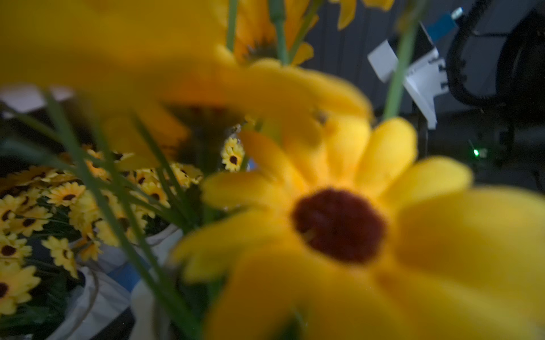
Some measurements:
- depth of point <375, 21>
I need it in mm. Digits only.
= 482
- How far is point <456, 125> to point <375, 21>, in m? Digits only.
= 0.431
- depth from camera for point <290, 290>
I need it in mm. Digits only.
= 49
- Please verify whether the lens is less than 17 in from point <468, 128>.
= Yes.
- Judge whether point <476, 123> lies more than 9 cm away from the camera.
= Yes.
